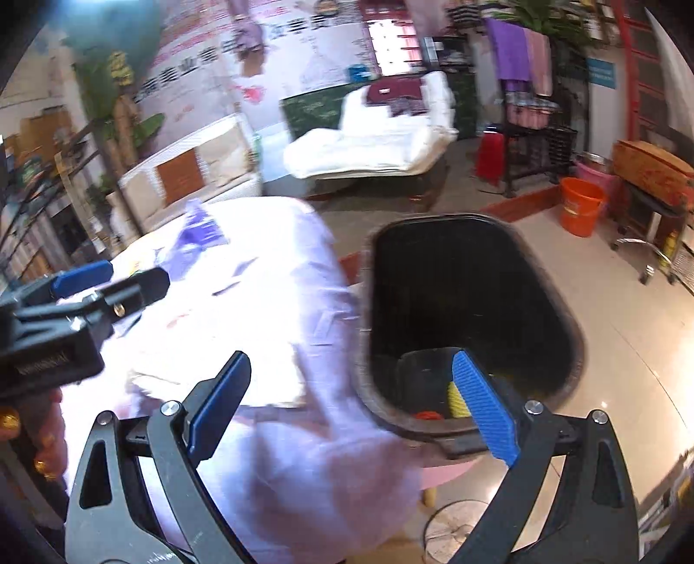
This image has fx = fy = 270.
Q1. From the camera's point of view, is pixel x=153, y=221 more than 600 millimeters away?
A1. yes

Q2. If you stretched a string from pixel x=221, y=113 straight to pixel x=301, y=503, how long would it be, in millimeters? Answer in a sentence.
A2. In the real scene, pixel x=221, y=113 and pixel x=301, y=503 are separated by 2729 millimeters, point to point.

Q3. closest to cam between pixel x=410, y=405 and pixel x=301, y=503? Answer in a sentence.
A3. Comparing how far pixel x=410, y=405 and pixel x=301, y=503 are from the camera, the nearer is pixel x=301, y=503.

Q4. How far is pixel x=247, y=158 located from pixel x=410, y=405, in millimeters? Tell me briefly.
A4. Straight-line distance, pixel x=247, y=158 to pixel x=410, y=405: 1387 millimeters.

Q5. Pixel x=470, y=365 is how far from the camera, in millimeters? Answer in a sentence.
A5. The distance between the camera and pixel x=470, y=365 comes out to 93 millimeters.

